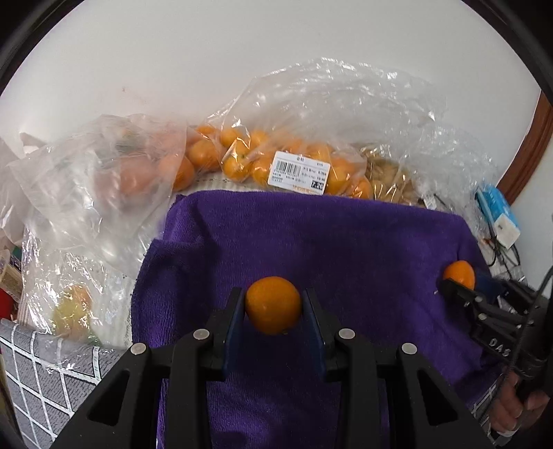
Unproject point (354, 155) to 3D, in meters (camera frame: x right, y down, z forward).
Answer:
(0.097, -0.101, 0.227)

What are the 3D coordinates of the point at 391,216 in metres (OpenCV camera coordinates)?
(0.114, -0.022, 0.183)

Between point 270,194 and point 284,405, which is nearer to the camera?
point 284,405

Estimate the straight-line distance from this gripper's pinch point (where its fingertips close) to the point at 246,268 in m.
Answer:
0.034

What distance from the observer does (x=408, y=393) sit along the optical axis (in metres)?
0.042

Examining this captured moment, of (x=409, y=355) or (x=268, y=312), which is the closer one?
(x=409, y=355)

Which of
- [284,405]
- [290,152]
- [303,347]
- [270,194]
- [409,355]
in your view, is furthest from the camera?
[290,152]

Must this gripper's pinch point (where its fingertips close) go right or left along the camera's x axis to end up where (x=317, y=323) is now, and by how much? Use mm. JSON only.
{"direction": "right", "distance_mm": 19}

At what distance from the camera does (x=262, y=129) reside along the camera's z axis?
0.201 meters

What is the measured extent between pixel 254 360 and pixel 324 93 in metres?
0.259

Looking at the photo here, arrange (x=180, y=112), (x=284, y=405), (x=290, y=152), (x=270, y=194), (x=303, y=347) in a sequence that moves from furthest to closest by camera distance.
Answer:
(x=180, y=112), (x=290, y=152), (x=270, y=194), (x=303, y=347), (x=284, y=405)

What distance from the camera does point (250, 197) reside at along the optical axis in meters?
0.159

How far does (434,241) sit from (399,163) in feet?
0.342

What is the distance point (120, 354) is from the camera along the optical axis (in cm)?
10.2

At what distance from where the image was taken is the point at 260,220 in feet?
0.537

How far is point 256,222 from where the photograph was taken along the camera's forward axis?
16.3 centimetres

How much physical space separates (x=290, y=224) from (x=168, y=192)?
0.102m

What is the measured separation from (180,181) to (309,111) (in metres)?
0.157

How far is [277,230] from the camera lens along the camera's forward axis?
0.169m

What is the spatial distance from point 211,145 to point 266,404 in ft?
0.778

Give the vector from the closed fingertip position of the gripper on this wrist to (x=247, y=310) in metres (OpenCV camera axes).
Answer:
(-0.013, 0.003, -0.021)

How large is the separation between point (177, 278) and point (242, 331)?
0.054 meters

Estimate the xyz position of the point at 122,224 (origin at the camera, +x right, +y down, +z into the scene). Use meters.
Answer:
(-0.118, -0.012, 0.137)

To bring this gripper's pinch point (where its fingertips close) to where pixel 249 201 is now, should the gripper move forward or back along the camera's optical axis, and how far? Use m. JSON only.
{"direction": "forward", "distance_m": 0.028}

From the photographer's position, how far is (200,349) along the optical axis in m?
0.068

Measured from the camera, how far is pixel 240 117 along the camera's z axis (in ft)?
0.638

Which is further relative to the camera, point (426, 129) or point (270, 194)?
point (426, 129)
